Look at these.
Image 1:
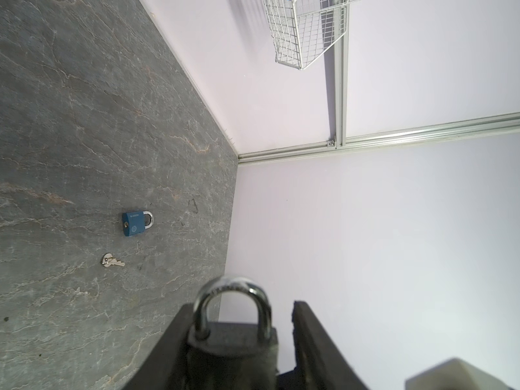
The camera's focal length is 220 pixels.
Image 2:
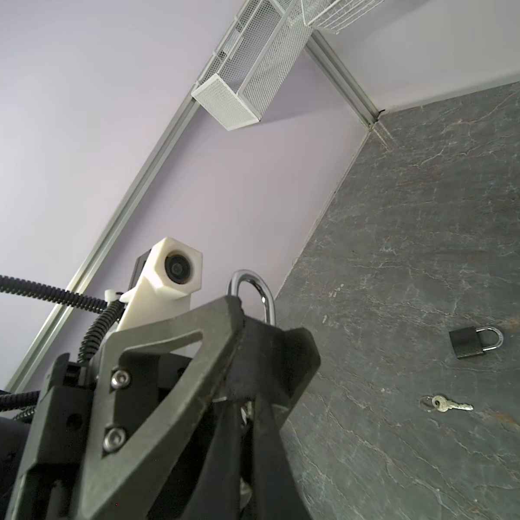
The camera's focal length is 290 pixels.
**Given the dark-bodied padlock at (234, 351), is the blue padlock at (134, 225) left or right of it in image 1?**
Left.

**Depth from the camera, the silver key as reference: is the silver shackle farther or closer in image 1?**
Closer.

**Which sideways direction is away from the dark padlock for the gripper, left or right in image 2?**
Left.

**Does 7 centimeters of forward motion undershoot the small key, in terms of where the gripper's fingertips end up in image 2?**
Yes.

